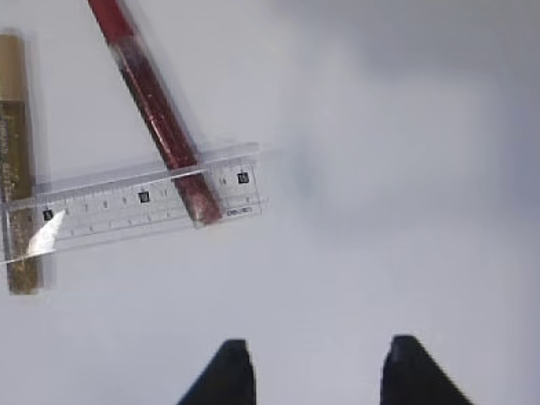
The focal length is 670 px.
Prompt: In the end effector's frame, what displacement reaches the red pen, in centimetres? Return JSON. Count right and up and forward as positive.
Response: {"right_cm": -7.9, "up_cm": 0.2, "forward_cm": 22.5}

